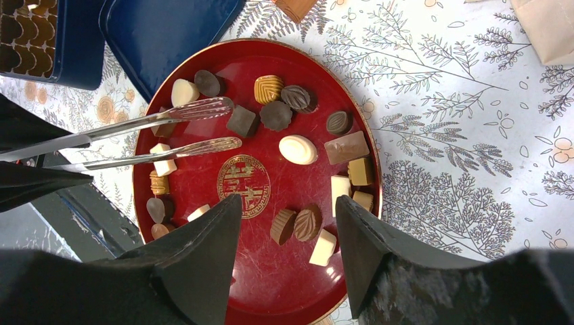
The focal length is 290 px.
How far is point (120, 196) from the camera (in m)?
0.417
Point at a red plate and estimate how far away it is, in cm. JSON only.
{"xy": [285, 291], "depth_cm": 30.3}
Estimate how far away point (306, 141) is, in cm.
27.8
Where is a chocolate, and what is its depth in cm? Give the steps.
Location: (283, 221)
Endpoints: (278, 243), (286, 209)
Apparent size = sqrt((286 - 278)^2 + (243 - 209)^2) = 35 px
Real size: about 3.4 cm
Distance = focal length * real size / apparent size = 290 * 3.4 / 35 = 28.2 cm
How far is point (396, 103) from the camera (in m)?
0.254
